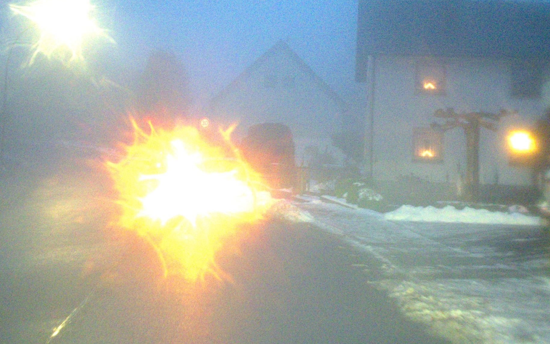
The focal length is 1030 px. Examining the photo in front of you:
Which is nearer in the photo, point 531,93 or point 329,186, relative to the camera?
point 329,186

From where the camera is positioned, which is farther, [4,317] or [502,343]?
[4,317]

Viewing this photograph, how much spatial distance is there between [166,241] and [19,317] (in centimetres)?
812

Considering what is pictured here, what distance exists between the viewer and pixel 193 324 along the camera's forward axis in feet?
31.0

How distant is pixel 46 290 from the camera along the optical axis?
11.6m

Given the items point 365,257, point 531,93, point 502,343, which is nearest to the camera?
point 502,343

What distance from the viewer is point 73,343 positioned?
840 cm

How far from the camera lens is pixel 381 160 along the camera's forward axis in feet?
138

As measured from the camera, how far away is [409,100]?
41.9 meters

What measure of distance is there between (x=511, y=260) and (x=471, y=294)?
373cm

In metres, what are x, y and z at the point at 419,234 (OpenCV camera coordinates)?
(2.71, 1.16, 19.31)

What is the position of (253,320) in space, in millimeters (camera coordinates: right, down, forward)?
(-201, 1381, 9689)

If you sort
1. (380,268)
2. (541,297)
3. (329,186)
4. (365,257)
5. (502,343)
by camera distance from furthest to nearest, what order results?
(329,186) → (365,257) → (380,268) → (541,297) → (502,343)

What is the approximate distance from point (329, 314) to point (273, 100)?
6360cm

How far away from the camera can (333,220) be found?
22730 millimetres

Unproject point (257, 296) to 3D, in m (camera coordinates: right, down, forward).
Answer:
(-0.19, 1.33, 11.06)

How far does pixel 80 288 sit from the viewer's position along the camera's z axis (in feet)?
38.3

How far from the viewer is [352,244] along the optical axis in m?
17.6

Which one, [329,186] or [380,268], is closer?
[380,268]

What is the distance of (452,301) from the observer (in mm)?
10741

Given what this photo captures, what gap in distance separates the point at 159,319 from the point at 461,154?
3321 centimetres

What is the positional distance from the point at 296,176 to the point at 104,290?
93.9 ft

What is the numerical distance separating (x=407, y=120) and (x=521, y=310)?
32.0 m
